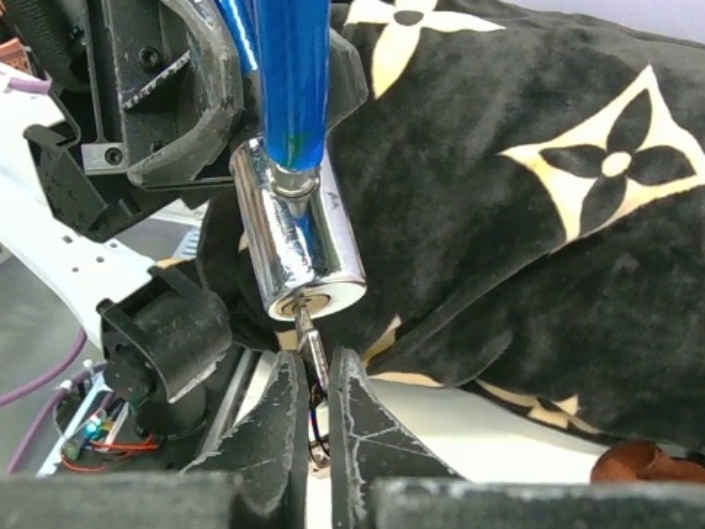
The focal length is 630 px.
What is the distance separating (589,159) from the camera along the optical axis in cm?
45.3

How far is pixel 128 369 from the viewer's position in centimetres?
42.2

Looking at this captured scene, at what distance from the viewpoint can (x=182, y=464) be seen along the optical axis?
493 millimetres

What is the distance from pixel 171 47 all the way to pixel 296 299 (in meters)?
0.107

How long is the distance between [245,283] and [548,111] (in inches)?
11.29

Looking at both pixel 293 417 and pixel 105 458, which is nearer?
pixel 293 417

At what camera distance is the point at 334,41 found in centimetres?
15.1

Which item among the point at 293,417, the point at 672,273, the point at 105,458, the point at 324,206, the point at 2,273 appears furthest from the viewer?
the point at 2,273

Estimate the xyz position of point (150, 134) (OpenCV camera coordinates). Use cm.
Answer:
(-6.4, -4.1, 20.0)

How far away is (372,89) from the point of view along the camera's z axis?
0.492 m

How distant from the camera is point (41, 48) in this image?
290 millimetres

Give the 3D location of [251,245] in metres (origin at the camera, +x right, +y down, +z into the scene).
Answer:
(-0.023, -0.004, 0.144)

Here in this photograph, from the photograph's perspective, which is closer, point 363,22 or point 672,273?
point 672,273

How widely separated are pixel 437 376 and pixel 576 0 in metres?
0.352

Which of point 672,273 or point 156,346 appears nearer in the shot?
point 156,346

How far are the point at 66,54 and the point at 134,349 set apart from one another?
0.661 ft

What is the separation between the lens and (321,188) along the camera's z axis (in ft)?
0.470

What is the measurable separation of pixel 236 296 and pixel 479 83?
27.7cm

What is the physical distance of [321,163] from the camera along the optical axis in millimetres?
144

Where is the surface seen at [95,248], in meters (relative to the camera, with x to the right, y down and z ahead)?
(-0.187, -0.011, 0.450)

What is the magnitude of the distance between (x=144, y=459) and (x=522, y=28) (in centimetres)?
45.7

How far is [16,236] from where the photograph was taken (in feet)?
1.492

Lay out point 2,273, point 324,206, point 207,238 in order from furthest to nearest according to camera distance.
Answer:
point 2,273
point 207,238
point 324,206
